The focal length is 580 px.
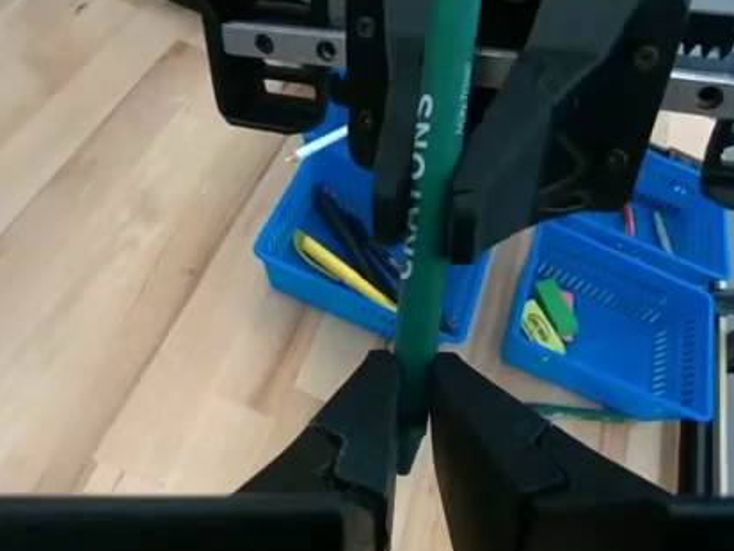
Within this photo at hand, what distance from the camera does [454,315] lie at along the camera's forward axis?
409 mm

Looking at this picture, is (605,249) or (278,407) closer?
(278,407)

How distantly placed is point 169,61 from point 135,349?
0.277 m

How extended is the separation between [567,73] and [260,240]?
0.286 metres

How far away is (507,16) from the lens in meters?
0.150

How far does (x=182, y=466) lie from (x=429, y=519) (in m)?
0.161

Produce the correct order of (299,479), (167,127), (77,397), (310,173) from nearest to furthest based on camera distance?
(299,479) → (77,397) → (310,173) → (167,127)

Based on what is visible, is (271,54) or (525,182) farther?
(271,54)

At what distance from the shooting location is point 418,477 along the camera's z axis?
1.270ft

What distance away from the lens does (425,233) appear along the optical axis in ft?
0.325

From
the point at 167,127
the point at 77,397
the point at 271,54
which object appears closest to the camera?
the point at 271,54

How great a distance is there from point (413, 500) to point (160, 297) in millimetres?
222

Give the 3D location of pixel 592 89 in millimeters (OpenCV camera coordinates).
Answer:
(53, -43, 135)

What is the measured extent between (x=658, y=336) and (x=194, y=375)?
373 mm

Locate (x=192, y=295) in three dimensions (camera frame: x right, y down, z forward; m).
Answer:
(-0.125, 0.015, 0.412)

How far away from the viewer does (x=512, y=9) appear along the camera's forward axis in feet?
0.488

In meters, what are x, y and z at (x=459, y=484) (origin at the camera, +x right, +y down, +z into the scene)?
(0.014, 0.031, 0.087)

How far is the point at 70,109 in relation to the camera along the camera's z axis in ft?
1.527

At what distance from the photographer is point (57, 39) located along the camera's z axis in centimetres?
49.8

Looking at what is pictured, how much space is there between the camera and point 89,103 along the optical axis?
0.473 m

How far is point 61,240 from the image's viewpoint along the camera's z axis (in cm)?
40.8

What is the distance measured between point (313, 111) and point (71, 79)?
1.280 feet

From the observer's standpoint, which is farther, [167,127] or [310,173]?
[167,127]
